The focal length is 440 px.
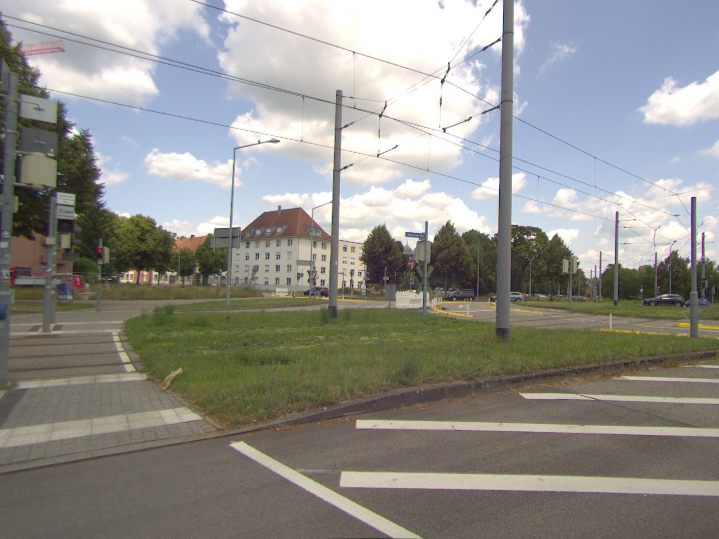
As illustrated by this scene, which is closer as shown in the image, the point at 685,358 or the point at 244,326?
the point at 685,358

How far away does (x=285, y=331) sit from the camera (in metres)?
12.0

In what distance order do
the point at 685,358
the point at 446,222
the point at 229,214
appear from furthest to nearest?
the point at 446,222
the point at 229,214
the point at 685,358

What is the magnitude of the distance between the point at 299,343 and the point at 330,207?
27.7ft

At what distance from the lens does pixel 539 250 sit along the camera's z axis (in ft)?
245

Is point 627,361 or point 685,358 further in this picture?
point 685,358

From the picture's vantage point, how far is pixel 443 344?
8.98 m

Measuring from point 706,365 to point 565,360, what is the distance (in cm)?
315

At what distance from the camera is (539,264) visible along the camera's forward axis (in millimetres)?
73414

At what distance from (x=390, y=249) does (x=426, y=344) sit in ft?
215

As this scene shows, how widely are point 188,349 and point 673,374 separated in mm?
8660

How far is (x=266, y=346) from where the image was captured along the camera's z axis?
926 cm

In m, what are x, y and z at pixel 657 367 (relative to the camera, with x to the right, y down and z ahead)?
(5.27, 1.65, 7.57)

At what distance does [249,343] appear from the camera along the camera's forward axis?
32.6 feet

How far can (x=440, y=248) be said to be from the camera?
69.4m

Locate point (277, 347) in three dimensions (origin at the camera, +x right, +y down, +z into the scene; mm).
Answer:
(-1576, 1461, 8684)

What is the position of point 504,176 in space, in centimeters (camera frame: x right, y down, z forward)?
(343, -211, 1033)

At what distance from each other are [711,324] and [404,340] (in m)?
13.7

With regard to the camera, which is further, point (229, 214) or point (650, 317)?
point (229, 214)

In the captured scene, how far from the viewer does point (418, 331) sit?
496 inches

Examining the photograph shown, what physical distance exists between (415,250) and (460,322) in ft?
17.6

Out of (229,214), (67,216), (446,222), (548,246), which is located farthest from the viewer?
(548,246)

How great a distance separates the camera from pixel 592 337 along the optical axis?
9530mm
